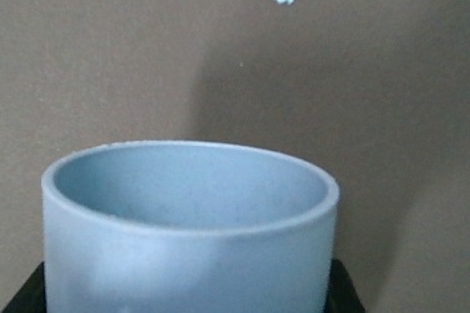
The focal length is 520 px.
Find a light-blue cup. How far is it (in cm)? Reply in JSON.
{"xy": [189, 248], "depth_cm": 9.9}
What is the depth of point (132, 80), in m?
0.202
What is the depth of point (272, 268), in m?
0.105
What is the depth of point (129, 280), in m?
0.102
